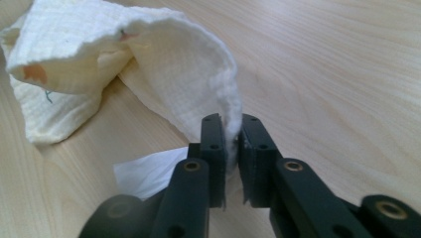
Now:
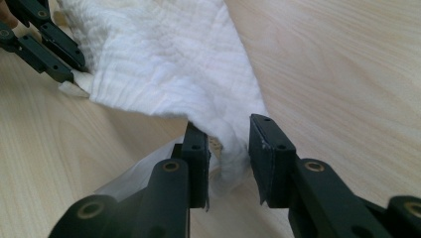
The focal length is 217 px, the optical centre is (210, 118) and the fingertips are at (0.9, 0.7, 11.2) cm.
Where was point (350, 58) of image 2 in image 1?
[324, 98]
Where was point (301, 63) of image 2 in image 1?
[278, 103]
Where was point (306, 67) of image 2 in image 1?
[283, 108]
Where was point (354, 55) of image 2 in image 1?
[329, 95]
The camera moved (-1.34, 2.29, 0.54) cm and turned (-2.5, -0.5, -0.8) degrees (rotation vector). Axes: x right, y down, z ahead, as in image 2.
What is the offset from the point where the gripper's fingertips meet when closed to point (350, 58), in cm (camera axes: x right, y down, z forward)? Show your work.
In image 1: (324, 98)
Lens distortion: small
Without the rotation = (324, 98) rotated by (2.5, 0.5, 0.8) degrees = (327, 90)
Shift in y = 90 - 58 = 32 px
Pixels from centre = 90 - 118 = -28 px
Depth = (focal length × move down - pixels from centre × move ahead) / shift = (217 × 2.29 - (-28) × 0.54) / 32 = (496.93 - (-15.12)) / 32 = 512.05 / 32 = 16.0 cm
Right of the camera = (x - centre x) × depth / focal length = (350 - 210) × 16.0 / 217 = 10.3 cm
Down from the camera = (y - centre y) × depth / focal length = (58 - 118) × 16.0 / 217 = -4.4 cm
Offset = (right, down, depth) - fingertips = (10.3, -4.4, 16.0) - (0.9, 0.7, 11.2) = (9.4, -5.1, 4.8) cm
If I closed now, would that point be between the fingertips? no
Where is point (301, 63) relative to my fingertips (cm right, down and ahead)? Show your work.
In image 1: (278, 103)
Lens distortion: small
Without the rotation = (278, 103) rotated by (2.5, 0.5, 0.8) degrees = (281, 94)
Shift in y = 94 - 63 = 31 px
Pixels from centre = 94 - 118 = -24 px
Depth = (focal length × move down - pixels from centre × move ahead) / shift = (217 × 2.29 - (-24) × 0.54) / 31 = (496.93 - (-12.96)) / 31 = 509.89 / 31 = 16.4 cm
Right of the camera = (x - centre x) × depth / focal length = (301 - 210) × 16.4 / 217 = 6.9 cm
Down from the camera = (y - centre y) × depth / focal length = (63 - 118) × 16.4 / 217 = -4.2 cm
Offset = (right, down, depth) - fingertips = (6.9, -4.2, 16.4) - (0.9, 0.7, 11.2) = (6.0, -4.9, 5.2) cm
If I closed now, would that point be between the fingertips? no
